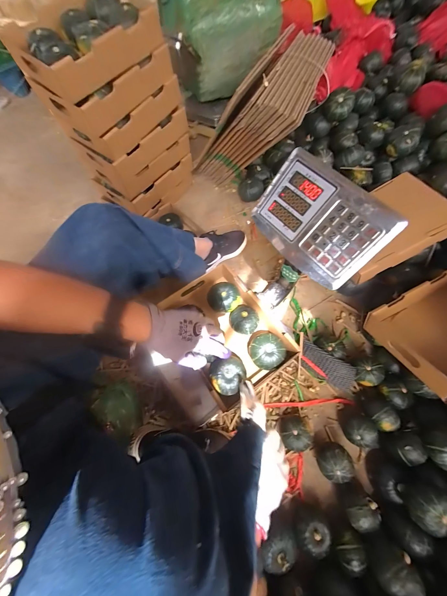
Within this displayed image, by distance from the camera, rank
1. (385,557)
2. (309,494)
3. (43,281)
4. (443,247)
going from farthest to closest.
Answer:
(443,247) > (309,494) > (385,557) > (43,281)

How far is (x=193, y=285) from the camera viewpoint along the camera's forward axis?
1.984 ft

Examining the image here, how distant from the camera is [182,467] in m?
0.256

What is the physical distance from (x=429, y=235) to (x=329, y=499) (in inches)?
27.26

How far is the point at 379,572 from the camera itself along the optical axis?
1.331 feet

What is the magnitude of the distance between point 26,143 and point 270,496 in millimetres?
1610

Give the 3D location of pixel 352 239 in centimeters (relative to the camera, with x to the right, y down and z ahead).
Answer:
(22.1, -10.0, 39.0)

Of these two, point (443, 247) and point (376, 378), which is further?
point (443, 247)

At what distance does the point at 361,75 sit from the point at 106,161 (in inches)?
45.38

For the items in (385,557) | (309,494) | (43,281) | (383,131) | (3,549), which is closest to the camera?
(3,549)

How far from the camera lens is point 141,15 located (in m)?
0.529

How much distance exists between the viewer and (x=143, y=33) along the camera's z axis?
1.797ft

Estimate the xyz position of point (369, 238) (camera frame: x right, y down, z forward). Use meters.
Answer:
(0.243, -0.098, 0.377)

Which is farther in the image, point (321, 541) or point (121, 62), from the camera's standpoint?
point (121, 62)

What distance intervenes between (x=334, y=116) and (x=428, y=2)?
127.6 centimetres

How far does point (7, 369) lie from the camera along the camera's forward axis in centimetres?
31.2

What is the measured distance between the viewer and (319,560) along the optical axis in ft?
1.518

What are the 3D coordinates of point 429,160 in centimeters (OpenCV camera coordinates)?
(73.1, -48.7, 80.4)

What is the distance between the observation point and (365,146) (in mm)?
836

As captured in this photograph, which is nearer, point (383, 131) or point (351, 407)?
point (351, 407)

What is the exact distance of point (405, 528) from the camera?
1.492 ft

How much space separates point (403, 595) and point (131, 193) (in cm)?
109.0

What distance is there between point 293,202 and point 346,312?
42.8cm
